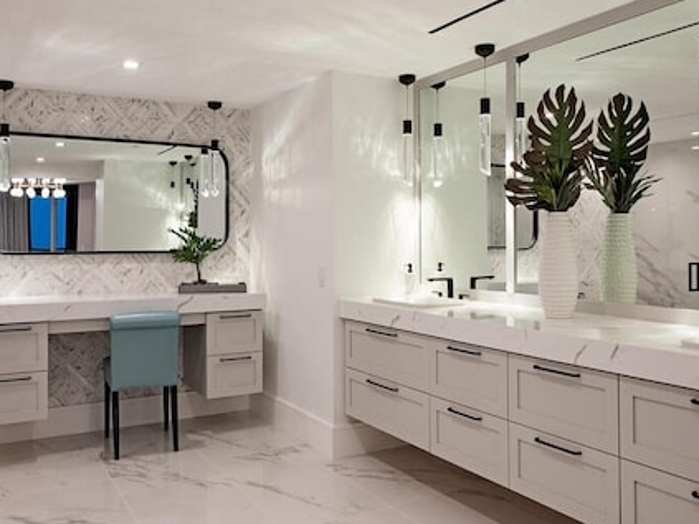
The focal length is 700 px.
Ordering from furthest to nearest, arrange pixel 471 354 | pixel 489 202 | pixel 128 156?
1. pixel 128 156
2. pixel 489 202
3. pixel 471 354

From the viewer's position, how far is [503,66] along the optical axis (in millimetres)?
3735

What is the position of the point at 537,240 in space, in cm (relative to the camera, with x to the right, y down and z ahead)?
(97, -11, 360)

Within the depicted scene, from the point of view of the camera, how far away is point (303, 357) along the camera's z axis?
14.7 ft

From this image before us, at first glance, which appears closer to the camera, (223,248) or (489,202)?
(489,202)

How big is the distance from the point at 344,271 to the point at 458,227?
0.72 m

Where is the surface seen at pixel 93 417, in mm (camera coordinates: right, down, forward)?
(-1722, 1042, 4737)

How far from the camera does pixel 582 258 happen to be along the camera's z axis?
10.7ft

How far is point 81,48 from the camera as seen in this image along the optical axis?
11.8ft

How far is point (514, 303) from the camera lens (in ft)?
12.3

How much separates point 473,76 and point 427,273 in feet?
3.93

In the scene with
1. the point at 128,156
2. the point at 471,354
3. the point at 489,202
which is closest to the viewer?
the point at 471,354

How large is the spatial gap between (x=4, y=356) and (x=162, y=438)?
1.13m

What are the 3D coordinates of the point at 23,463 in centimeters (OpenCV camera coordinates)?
(-187, 116, 405)

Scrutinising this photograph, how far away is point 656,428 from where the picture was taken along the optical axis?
2269 mm

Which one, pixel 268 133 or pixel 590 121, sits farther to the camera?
pixel 268 133

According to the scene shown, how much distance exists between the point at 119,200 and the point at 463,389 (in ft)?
9.39

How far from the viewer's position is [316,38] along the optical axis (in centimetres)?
346

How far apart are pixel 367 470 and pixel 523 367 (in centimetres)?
145

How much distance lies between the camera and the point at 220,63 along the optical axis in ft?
12.9

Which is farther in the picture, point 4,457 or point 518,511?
point 4,457

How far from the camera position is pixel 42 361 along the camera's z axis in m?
4.01

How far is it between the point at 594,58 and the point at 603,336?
4.55 ft
